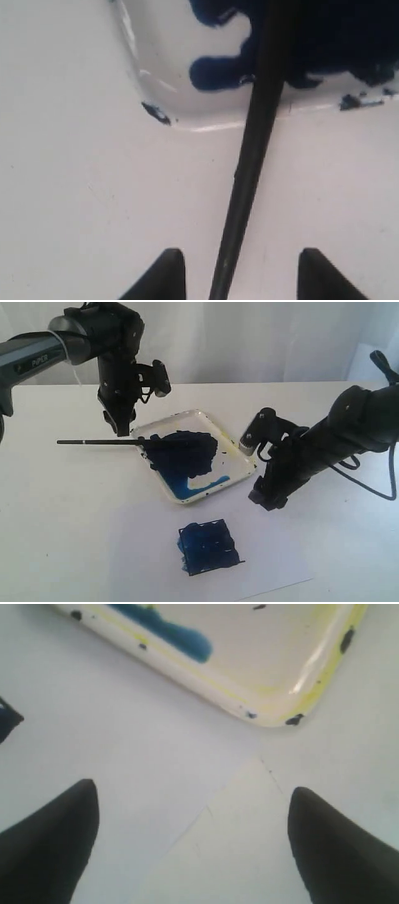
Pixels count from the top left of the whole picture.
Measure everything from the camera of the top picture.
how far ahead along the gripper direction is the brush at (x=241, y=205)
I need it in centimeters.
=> That'd be 9.1 cm.
